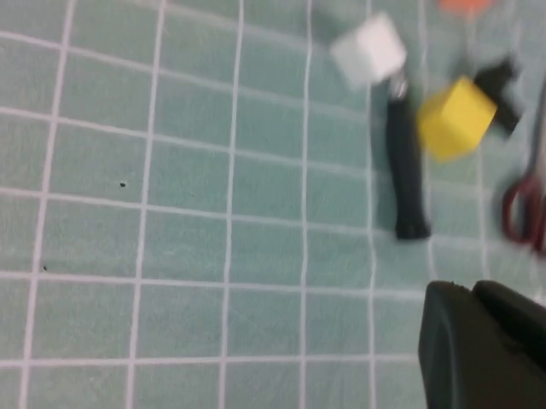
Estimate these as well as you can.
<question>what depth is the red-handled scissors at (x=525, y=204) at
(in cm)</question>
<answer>39.7</answer>
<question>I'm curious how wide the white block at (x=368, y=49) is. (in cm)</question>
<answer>4.4</answer>
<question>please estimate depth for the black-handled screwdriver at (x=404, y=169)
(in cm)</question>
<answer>33.6</answer>
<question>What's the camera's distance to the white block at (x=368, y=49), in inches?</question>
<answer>12.6</answer>
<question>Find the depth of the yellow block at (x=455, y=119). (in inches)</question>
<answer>13.6</answer>
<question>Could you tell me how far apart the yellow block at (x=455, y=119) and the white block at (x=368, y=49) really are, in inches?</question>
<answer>3.0</answer>
